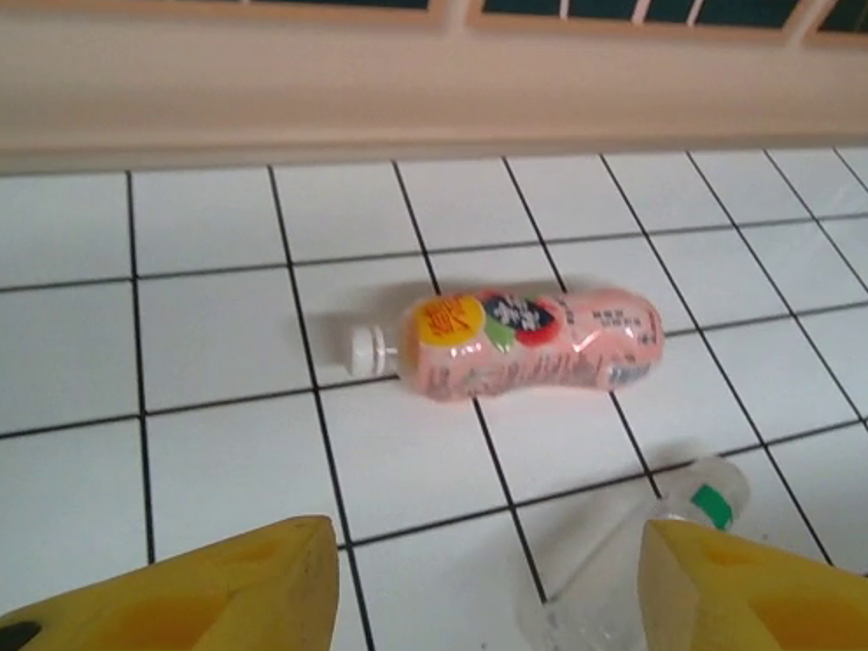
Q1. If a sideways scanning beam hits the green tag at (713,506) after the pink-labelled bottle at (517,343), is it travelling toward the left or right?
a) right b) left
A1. a)

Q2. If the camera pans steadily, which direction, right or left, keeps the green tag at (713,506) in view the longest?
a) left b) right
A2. b)

